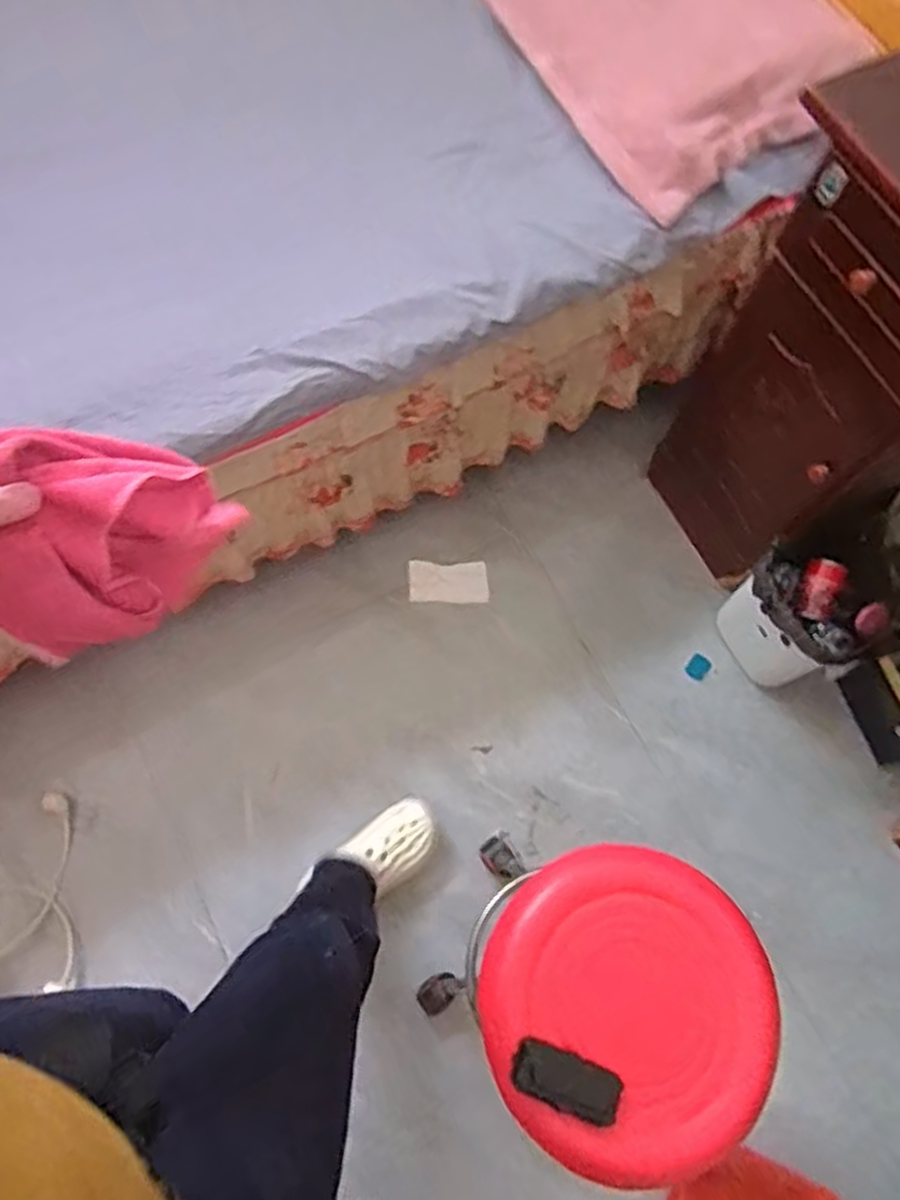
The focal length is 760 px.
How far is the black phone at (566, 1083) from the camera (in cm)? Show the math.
Opposite edges: (512, 1058), (619, 1108)
Real size across the line of sight ≈ 11.7 cm
Size in the image = sqrt((619 - 512)^2 + (1108 - 1058)^2) = 118 px
Depth = focal length * real size / size in the image = 760 * 11.7 / 118 = 75.4 cm
